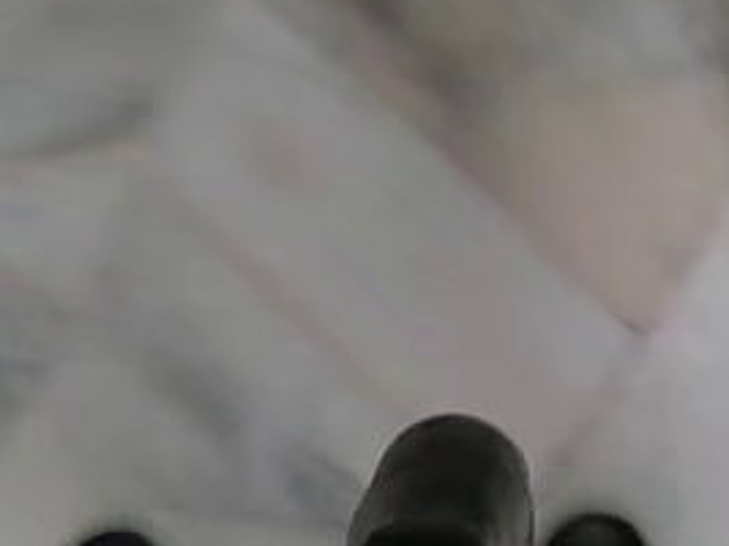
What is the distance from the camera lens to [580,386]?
1.940 ft

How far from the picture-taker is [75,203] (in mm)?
679

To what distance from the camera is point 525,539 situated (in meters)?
0.093

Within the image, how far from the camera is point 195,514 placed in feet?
2.092

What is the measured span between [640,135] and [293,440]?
0.841ft

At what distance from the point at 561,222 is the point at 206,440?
9.27 inches

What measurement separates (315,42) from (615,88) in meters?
0.173

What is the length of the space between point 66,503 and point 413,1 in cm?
35.0

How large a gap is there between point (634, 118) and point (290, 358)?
233 mm

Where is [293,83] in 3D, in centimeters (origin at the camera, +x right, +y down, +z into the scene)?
(-3.8, -10.7, 65.1)

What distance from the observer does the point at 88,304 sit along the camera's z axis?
2.190 feet

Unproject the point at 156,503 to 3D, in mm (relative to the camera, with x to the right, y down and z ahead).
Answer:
(-117, 133, 644)

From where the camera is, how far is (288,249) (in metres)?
0.640

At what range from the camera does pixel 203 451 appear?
64.0 centimetres

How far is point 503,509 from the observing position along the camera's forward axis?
0.286ft

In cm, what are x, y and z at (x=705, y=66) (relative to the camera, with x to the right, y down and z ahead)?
(18.6, -11.2, 59.4)

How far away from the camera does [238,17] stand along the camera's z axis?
0.666 m

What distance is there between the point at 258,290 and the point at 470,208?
0.130 meters
